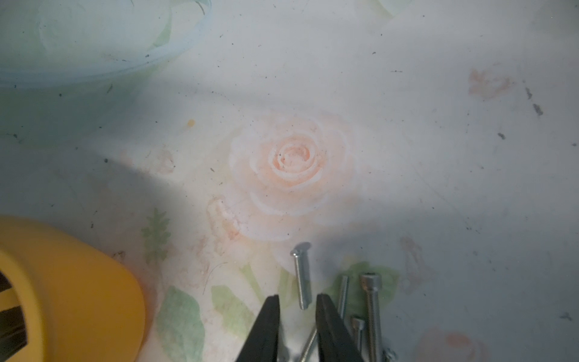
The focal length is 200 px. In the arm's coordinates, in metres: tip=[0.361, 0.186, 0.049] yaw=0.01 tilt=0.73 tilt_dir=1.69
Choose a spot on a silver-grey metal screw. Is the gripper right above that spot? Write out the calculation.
Silver-grey metal screw: pixel (371, 279)
Where the gripper would land: (299, 288)
Offset right in the picture ≈ 0.044 m
Offset up in the picture ≈ 0.007 m
Picture right, in the arm's axes = (cos(yaw), sin(yaw)) = (cos(0.01), sin(0.01)) = (1.000, 0.010)
Picture up, in the arm's axes = (-sin(yaw), cos(yaw)) = (-0.010, 1.000)
Move = offset right × picture right + offset up × picture up = 0.044 × (1.000, 0.010) + 0.007 × (-0.010, 1.000) = (0.044, 0.007) m
New position = tip + move = (0.361, 0.186) + (0.044, 0.007) = (0.405, 0.193) m
Distance to move = √(0.044² + 0.007²) = 0.045 m
Lined up (within 0.02 m)? 0.045 ≥ 0.02, so no
